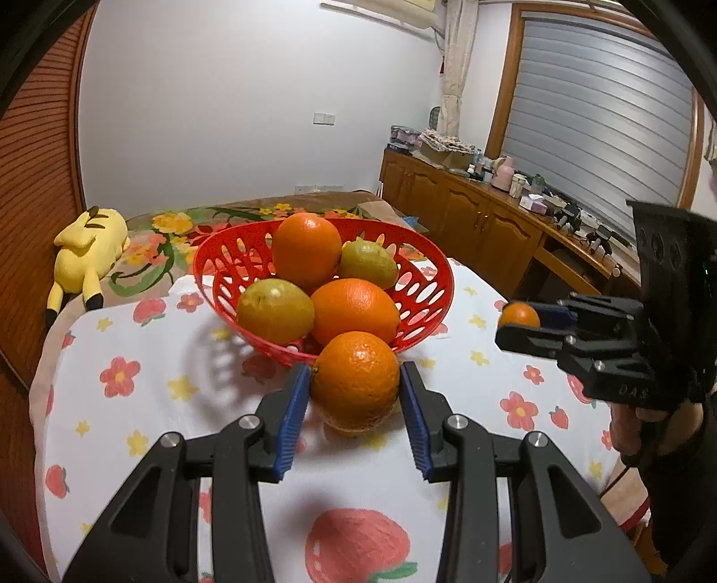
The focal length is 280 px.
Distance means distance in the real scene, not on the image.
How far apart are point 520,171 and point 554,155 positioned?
11.92 inches

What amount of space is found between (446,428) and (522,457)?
0.027m

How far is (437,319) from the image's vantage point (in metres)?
0.217

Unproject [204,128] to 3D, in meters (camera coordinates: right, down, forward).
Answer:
(-1.013, -1.135, 1.373)

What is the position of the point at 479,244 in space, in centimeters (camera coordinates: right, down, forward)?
(72.5, -31.5, 148.8)

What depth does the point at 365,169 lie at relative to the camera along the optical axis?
2159 millimetres

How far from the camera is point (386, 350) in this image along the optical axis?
118 millimetres

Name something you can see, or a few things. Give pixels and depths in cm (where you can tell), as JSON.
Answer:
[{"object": "flowered tablecloth", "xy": [135, 404], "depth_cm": 18.0}, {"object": "floral bedspread", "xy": [179, 233], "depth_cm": 93.8}, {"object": "red basket", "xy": [430, 287]}, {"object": "yellow plush toy", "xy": [88, 251]}]

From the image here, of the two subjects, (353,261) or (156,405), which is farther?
(353,261)

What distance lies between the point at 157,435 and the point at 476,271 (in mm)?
1675

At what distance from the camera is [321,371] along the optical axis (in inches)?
4.24

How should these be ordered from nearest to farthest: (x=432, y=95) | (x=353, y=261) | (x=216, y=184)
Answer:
(x=353, y=261) → (x=216, y=184) → (x=432, y=95)

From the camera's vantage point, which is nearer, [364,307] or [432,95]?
[364,307]

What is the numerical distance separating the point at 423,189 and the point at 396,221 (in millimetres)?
666

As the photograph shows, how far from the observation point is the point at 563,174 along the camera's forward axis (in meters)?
1.252

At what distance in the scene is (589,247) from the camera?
1.003m

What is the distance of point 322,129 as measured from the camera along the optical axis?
1.780m

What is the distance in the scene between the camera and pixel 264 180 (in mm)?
1837
